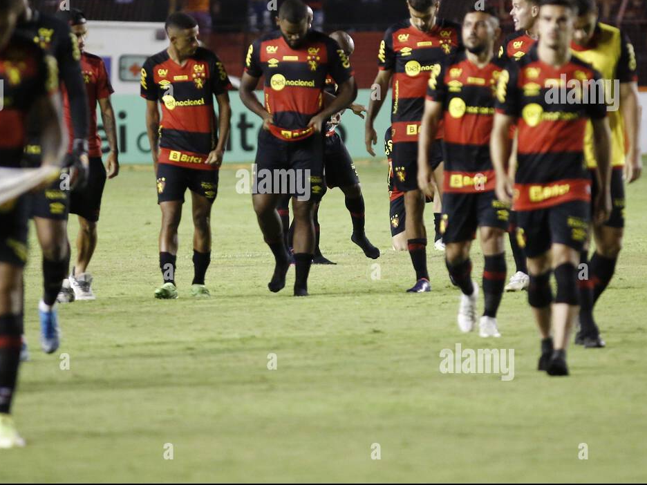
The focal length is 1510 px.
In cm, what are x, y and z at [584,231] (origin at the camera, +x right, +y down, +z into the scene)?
(146, -6, 849)

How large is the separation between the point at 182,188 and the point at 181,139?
410 mm

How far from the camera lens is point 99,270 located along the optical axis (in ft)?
47.0

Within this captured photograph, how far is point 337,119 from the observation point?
14.4 metres

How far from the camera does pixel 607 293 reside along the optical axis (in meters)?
12.4

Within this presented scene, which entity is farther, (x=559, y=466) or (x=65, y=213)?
(x=65, y=213)

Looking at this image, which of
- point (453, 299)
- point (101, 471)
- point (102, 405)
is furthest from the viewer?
point (453, 299)

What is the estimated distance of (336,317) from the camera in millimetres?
11178

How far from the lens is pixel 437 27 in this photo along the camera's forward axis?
43.2 ft

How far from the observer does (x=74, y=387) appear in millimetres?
8287

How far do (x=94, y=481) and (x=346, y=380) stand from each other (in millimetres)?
2663

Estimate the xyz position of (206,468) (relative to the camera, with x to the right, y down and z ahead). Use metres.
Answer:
(-0.49, 0.95, 6.34)

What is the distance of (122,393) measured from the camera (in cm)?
811

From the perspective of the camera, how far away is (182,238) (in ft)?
57.1

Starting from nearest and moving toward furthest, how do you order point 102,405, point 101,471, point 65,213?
point 101,471 < point 102,405 < point 65,213

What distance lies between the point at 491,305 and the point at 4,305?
4.34 m

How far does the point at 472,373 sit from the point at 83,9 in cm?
2372

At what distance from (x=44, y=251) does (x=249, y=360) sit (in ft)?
5.18

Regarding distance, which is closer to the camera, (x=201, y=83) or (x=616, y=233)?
(x=616, y=233)

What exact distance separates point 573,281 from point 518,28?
3.61 meters

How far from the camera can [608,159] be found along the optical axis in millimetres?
8717

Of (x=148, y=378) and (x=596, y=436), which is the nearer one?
(x=596, y=436)

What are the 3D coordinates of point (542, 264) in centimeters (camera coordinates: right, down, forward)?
(125, 13, 867)
